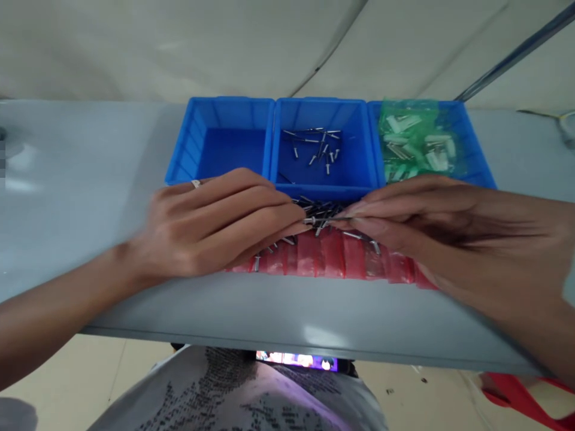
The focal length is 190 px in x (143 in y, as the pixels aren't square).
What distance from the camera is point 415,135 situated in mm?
213

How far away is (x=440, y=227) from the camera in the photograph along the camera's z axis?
149 mm

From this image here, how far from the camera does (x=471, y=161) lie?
8.32 inches

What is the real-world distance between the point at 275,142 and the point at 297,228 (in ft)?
0.430

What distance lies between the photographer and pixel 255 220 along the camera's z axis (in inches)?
3.83

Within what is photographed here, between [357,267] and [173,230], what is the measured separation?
0.170m

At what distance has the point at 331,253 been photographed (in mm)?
193

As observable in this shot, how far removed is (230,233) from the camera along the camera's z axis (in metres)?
0.092

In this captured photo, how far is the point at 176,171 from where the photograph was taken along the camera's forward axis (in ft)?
0.549

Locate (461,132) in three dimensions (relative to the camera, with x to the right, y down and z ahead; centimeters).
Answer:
(17.3, -11.1, 22.3)

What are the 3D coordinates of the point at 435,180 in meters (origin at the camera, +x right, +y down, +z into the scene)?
(0.082, -0.027, 0.123)

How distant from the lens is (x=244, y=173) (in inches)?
4.20

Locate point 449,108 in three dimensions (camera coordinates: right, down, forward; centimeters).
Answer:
(17.2, -15.3, 23.6)

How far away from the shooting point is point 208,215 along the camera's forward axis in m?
0.090
